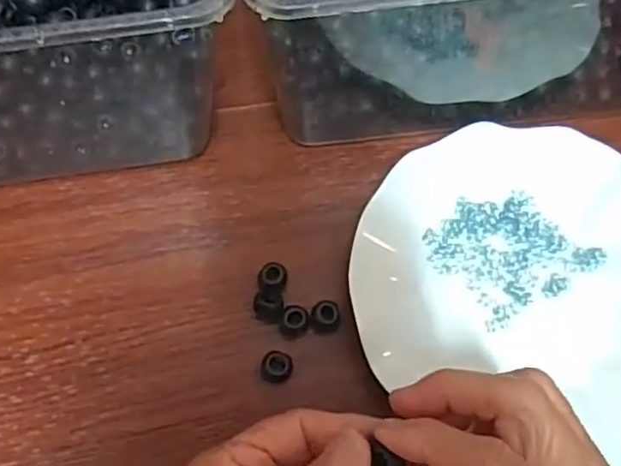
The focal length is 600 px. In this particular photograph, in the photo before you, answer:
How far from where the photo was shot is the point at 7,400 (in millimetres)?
300

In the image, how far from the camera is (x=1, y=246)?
336mm

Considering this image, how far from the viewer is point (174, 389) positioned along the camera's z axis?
311mm

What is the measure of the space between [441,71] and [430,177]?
7.1 cm

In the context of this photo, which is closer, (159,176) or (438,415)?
(438,415)

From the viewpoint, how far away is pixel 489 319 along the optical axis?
322 mm

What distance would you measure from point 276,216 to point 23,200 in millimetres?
147

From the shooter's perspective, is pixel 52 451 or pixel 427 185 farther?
pixel 427 185

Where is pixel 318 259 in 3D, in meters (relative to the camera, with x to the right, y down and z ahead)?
(0.004, 0.015, 0.344)

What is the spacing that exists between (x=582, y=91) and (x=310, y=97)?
0.161 metres

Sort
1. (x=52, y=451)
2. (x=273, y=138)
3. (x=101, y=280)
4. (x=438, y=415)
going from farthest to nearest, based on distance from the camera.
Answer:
1. (x=273, y=138)
2. (x=101, y=280)
3. (x=52, y=451)
4. (x=438, y=415)

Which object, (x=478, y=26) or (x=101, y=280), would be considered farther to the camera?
(x=478, y=26)

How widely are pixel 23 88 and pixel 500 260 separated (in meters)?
0.279

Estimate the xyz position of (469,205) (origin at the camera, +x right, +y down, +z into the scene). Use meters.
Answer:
(0.090, -0.016, 0.341)

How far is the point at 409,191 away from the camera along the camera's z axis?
33.3cm

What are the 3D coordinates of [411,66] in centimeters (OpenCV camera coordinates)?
(6.0, -10.0, 36.2)

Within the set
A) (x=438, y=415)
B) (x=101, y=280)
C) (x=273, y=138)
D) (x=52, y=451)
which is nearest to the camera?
(x=438, y=415)

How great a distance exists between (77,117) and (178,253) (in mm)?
92

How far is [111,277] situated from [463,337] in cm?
19.1

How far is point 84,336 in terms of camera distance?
31.4cm

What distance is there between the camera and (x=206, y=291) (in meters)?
0.330

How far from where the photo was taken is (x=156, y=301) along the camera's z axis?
325 mm

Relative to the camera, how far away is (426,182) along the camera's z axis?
337 millimetres
